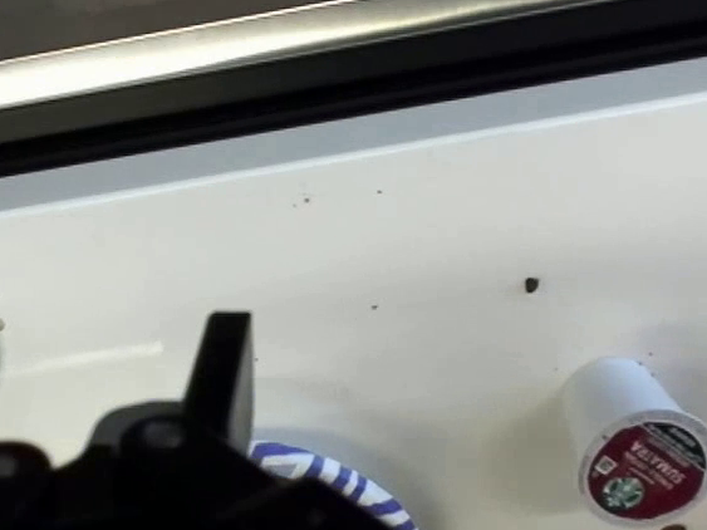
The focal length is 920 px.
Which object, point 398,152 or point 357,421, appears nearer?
point 398,152

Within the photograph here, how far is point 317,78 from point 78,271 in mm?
116

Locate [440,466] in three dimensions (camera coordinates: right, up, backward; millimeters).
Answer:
(34, -81, -372)

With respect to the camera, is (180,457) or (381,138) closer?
(180,457)

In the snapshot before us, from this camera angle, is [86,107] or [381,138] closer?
[381,138]

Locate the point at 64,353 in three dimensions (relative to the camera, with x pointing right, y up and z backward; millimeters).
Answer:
(-108, -33, -342)

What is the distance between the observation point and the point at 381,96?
0.364 m

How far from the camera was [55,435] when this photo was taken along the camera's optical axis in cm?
35.7

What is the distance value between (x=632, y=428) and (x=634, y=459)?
1.2 centimetres

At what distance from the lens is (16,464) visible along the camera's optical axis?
0.106 m

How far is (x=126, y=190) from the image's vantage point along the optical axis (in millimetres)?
318

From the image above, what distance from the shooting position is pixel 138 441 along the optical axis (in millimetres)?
113

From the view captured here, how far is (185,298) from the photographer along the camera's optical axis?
334 millimetres

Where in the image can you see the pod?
[624, 442]

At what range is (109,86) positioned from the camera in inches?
14.07

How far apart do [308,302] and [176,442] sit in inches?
8.81

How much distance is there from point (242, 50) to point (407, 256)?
10.1 centimetres

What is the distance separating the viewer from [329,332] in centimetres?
34.3
